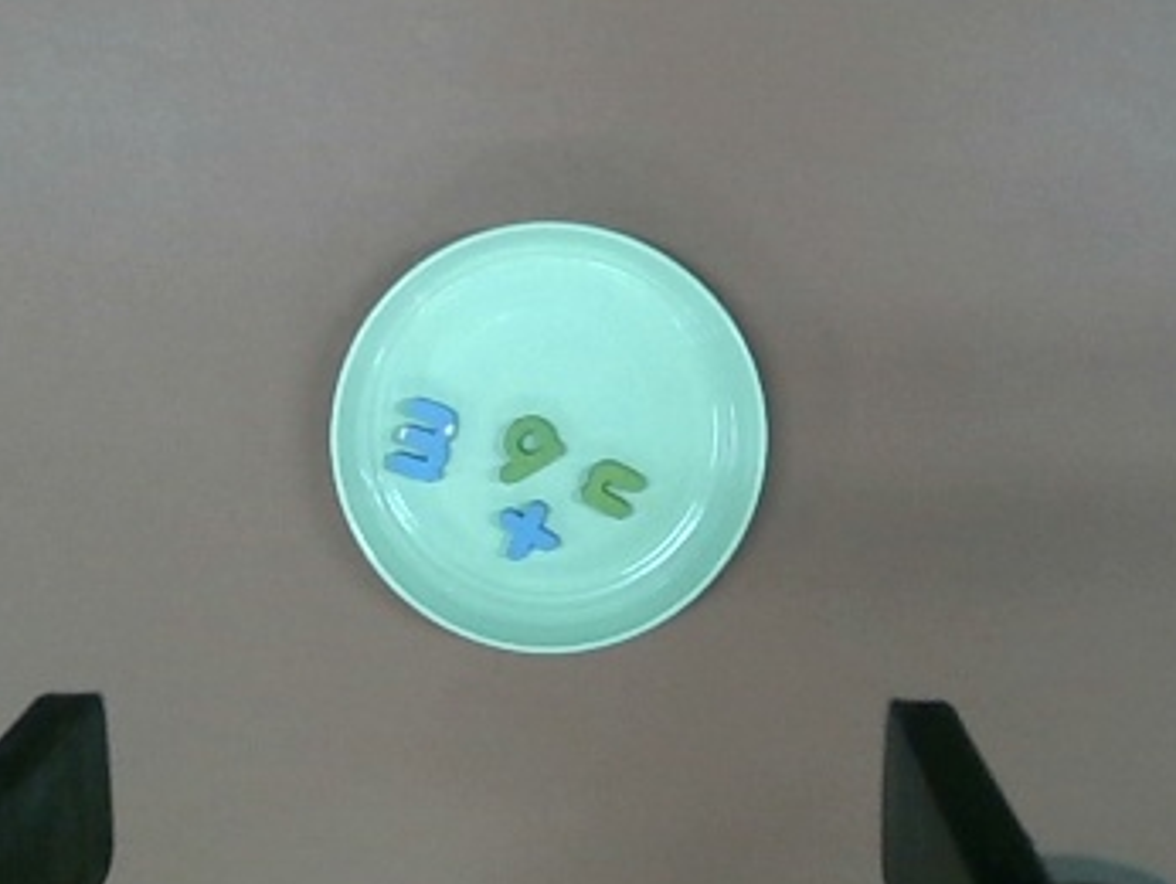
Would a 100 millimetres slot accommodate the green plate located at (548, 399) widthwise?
no
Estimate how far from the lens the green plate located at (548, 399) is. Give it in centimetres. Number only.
62.5
